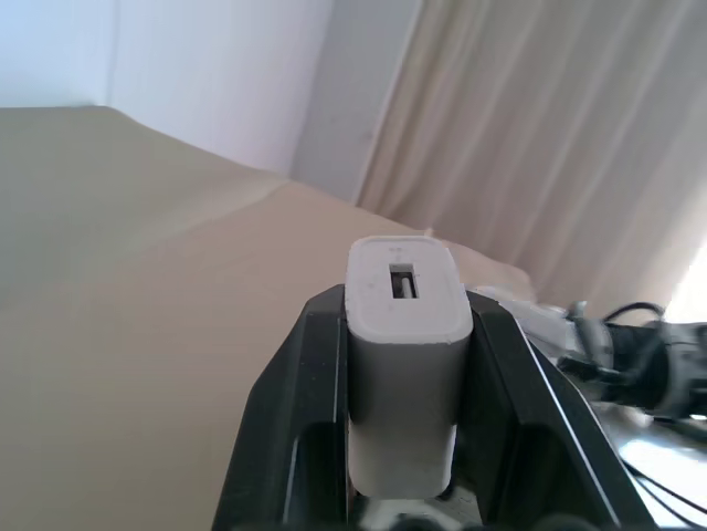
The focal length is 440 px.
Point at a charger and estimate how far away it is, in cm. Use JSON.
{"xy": [409, 314], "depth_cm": 7.7}
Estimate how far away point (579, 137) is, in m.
1.252
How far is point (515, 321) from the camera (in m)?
0.077
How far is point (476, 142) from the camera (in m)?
1.330
